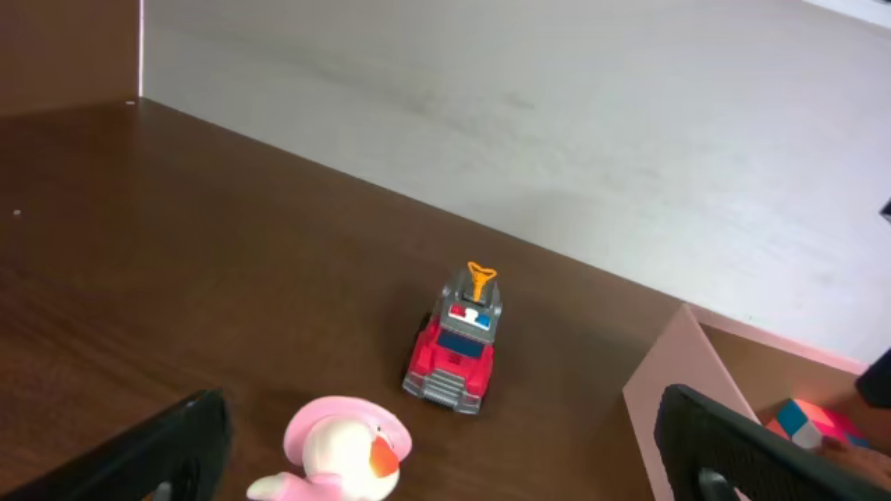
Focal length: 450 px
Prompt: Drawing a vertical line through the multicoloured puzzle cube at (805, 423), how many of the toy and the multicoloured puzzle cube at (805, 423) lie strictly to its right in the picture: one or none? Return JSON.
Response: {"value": "none"}

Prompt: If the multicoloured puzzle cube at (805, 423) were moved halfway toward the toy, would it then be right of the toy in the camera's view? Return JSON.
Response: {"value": "yes"}

